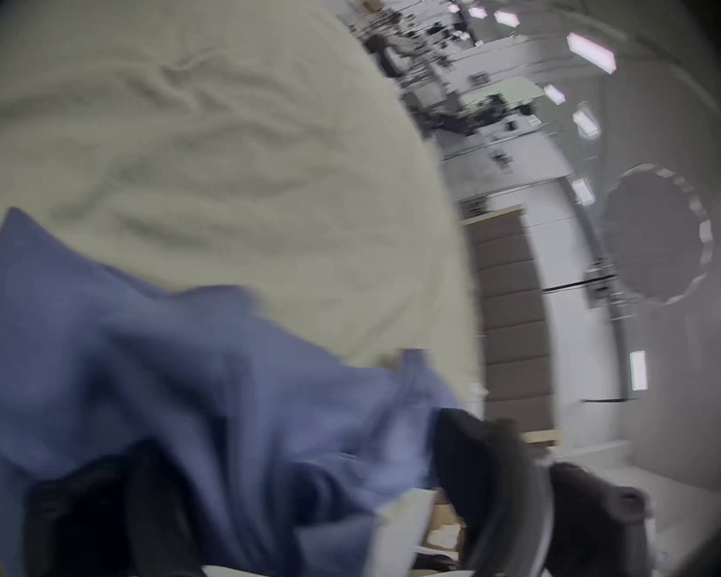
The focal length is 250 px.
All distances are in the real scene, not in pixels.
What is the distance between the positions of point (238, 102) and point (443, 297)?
463 millimetres

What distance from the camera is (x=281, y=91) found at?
0.564ft

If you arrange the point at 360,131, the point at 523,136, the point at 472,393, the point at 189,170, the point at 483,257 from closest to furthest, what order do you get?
the point at 189,170, the point at 360,131, the point at 472,393, the point at 483,257, the point at 523,136

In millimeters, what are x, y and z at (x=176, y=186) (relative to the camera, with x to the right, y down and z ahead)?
(-84, -49, 90)

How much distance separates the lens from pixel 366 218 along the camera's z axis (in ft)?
0.831

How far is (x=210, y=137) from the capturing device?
0.108 metres

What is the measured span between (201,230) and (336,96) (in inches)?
11.21

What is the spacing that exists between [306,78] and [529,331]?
1.205m

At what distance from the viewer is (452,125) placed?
221.4 centimetres

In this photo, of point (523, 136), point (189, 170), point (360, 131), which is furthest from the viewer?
point (523, 136)

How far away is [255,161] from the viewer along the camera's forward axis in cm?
13.6

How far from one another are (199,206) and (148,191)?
0.027m

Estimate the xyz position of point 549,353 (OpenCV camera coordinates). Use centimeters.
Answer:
(83.7, 27.3, 89.7)

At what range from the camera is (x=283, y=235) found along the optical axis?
0.489ft

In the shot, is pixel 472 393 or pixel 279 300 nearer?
pixel 279 300

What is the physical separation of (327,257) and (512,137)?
3.955m

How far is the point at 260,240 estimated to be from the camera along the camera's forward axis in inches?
5.19

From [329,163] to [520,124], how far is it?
13.639 feet

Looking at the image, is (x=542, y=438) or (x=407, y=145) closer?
(x=407, y=145)

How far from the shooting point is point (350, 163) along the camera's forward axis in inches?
9.91

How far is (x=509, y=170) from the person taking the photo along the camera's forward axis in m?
2.565

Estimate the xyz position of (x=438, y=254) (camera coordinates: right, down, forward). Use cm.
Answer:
(16.9, -7.4, 52.8)
